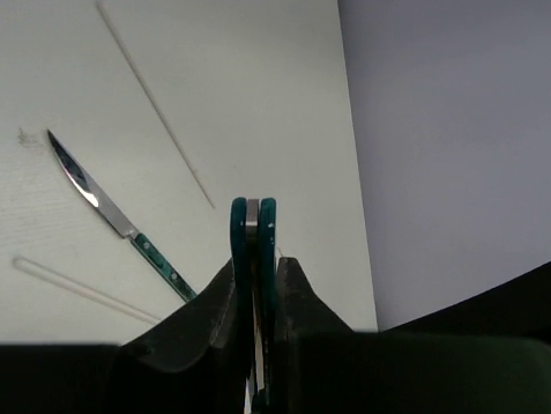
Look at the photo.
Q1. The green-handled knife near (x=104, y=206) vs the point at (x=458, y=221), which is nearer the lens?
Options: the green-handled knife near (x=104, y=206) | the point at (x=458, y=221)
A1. the green-handled knife near (x=104, y=206)

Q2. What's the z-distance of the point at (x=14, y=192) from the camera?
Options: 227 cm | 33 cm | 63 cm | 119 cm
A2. 33 cm

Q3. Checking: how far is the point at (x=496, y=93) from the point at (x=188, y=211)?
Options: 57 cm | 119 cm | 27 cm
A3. 57 cm

